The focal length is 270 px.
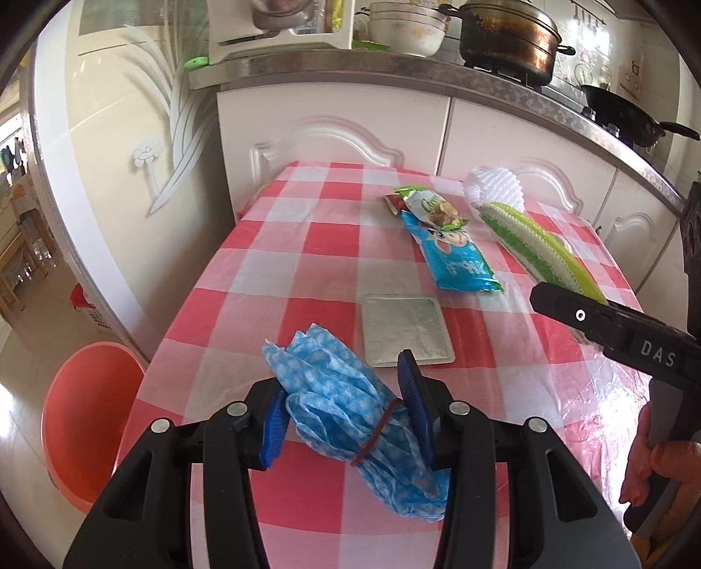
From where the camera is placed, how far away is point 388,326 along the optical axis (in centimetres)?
19.0

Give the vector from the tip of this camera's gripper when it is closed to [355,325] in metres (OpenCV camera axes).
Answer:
(0.003, -0.008, 0.070)

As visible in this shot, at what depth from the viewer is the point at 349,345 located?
0.188m

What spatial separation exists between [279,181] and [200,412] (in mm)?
327

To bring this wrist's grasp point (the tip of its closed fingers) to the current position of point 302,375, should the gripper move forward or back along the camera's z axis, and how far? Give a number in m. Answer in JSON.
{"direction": "back", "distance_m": 0.041}

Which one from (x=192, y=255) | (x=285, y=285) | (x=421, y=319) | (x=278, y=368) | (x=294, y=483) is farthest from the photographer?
(x=192, y=255)

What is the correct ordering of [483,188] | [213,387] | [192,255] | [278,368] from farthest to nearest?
1. [192,255]
2. [483,188]
3. [213,387]
4. [278,368]

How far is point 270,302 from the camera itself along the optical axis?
0.692ft

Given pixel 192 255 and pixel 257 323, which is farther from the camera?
pixel 192 255

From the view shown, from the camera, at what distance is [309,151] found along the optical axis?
1.366 feet

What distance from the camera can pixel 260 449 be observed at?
0.207 ft

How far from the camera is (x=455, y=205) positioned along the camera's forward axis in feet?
1.128

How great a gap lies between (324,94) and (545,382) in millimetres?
465

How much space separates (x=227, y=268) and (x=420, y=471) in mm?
227

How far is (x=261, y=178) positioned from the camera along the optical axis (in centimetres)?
45.7

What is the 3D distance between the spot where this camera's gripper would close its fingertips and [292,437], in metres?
0.065

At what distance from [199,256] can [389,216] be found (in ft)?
1.537

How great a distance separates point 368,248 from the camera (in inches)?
10.35

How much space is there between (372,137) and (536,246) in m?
0.354

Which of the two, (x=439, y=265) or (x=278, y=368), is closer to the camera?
(x=278, y=368)

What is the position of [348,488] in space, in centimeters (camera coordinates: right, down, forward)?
(-0.2, 11.1, 12.1)

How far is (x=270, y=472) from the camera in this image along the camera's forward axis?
124mm

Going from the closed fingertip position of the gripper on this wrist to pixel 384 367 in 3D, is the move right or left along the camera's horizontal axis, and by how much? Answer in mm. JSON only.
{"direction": "right", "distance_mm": 22}

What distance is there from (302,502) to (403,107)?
47.9 centimetres

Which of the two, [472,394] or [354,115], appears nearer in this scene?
[472,394]

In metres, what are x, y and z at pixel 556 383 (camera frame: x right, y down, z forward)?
(0.167, 0.077, 0.164)

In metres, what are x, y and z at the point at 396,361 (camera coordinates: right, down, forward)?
(0.029, 0.047, 0.172)
